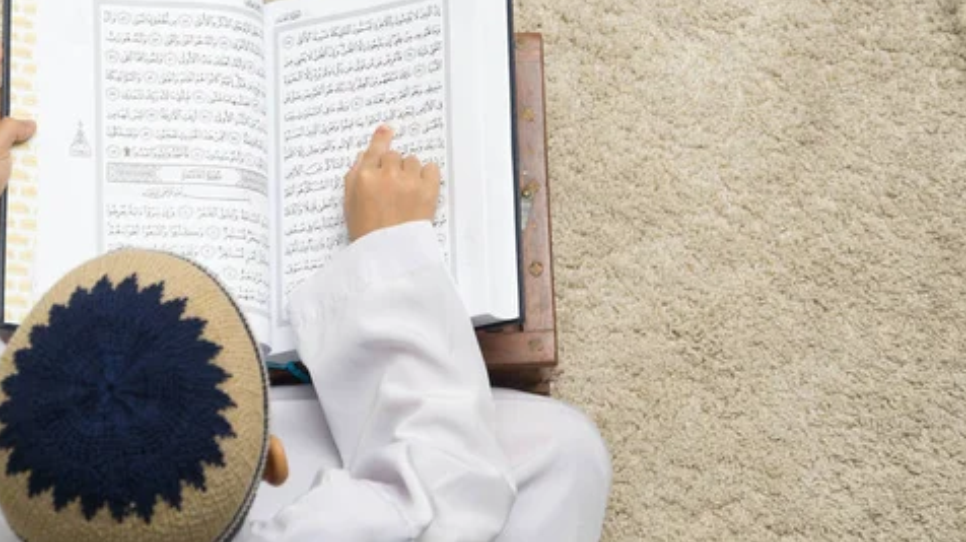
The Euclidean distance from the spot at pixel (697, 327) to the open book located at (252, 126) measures 406 mm.
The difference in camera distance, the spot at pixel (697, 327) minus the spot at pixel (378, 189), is 234 mm.
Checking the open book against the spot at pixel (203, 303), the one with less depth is the spot at pixel (203, 303).
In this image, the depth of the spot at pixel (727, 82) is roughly 1388 mm.
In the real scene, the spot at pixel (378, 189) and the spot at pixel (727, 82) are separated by 391 mm, point to point.
